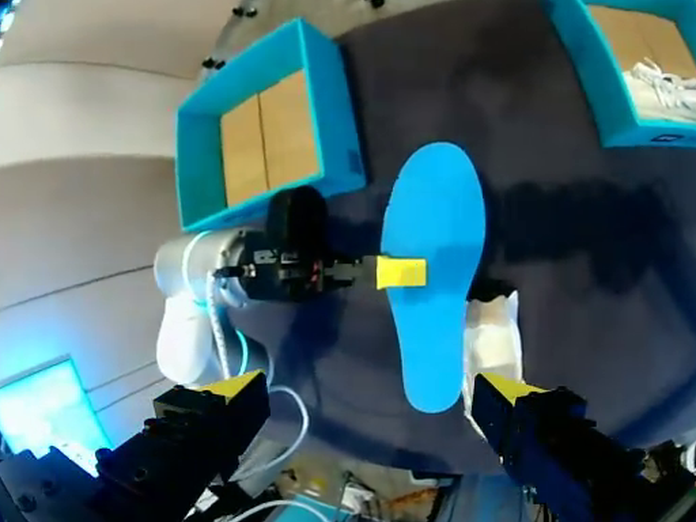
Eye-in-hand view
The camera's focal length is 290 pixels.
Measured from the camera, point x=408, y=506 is 1510 mm away.
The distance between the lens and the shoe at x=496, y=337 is 362 mm.
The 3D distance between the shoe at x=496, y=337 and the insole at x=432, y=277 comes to 220 mm.
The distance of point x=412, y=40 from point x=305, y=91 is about 235 mm.
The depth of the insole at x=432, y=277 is 227 mm.
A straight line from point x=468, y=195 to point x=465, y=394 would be 362 mm long.
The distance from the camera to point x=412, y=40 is 394 mm.
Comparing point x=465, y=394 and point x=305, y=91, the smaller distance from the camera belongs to point x=465, y=394.
